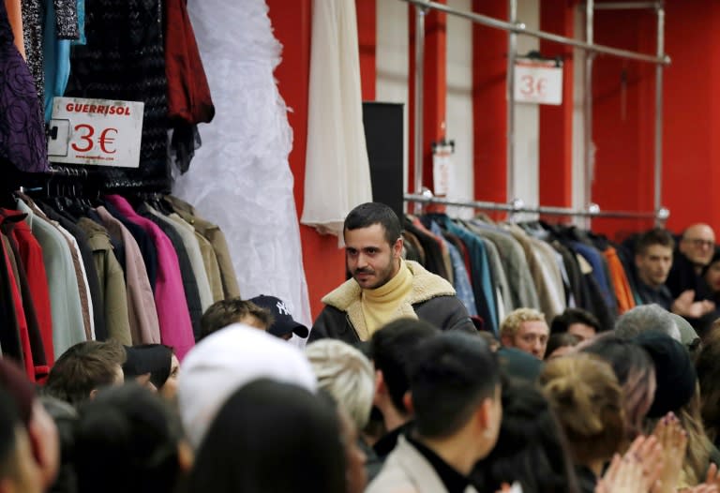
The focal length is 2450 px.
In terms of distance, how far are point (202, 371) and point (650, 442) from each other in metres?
2.02

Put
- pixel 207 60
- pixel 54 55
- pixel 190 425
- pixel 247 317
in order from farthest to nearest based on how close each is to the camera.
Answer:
pixel 207 60 > pixel 54 55 > pixel 247 317 > pixel 190 425

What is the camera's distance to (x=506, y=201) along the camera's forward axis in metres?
16.3

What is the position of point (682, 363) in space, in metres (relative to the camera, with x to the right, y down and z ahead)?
(0.84, 0.31, 6.43)

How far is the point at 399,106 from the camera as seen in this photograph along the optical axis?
11905 mm

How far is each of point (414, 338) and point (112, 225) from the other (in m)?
4.45

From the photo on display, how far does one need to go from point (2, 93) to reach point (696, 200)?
37.0 feet

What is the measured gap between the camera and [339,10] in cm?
1154

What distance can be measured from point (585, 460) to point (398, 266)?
8.01ft

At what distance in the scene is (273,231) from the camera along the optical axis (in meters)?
10.9

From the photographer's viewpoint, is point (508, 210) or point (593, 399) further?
point (508, 210)

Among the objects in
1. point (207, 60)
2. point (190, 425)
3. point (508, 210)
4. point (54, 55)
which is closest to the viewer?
point (190, 425)

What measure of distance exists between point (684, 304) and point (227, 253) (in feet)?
16.9

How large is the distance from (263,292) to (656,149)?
8.23 meters

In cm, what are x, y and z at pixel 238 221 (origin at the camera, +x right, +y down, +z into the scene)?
(-54, -11, 1090)

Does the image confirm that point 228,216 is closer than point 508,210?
Yes

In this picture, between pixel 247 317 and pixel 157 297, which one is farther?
pixel 157 297

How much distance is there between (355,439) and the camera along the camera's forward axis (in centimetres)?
466

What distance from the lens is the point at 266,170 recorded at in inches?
429

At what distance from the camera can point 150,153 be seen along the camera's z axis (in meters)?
10.5

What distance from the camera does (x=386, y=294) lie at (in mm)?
7937

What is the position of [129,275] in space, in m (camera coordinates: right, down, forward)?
(-0.89, 0.11, 9.47)

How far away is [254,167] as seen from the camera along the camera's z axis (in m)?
10.9
